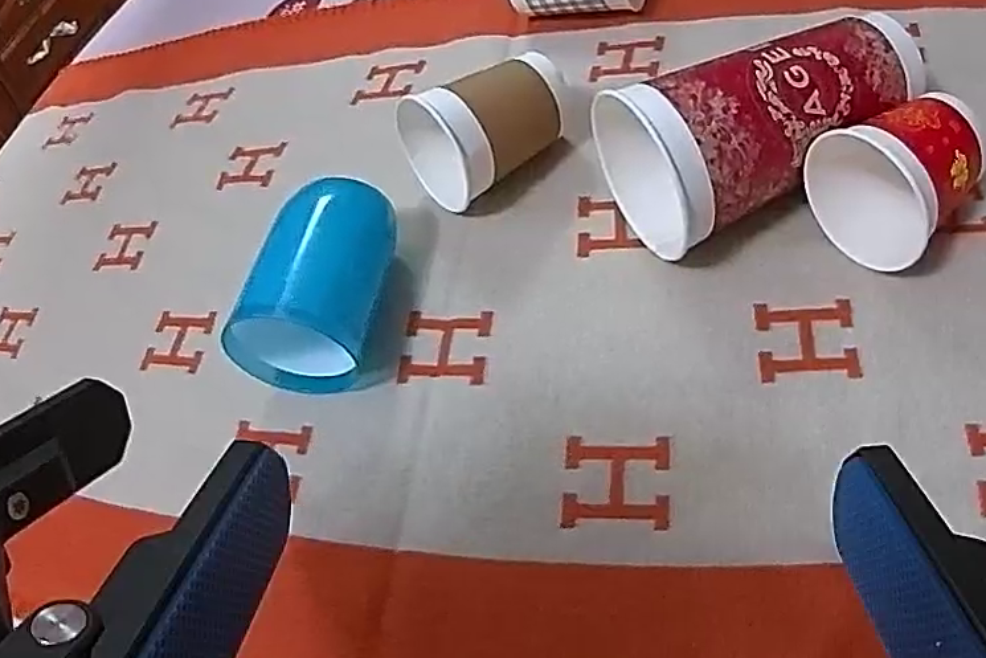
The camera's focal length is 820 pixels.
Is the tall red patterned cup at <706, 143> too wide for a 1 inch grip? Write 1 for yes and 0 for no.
1
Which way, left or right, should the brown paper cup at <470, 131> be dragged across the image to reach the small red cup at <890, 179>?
right
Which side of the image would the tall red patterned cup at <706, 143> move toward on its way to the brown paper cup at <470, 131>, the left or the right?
left
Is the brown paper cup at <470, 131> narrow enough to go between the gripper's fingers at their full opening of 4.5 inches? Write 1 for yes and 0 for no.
1
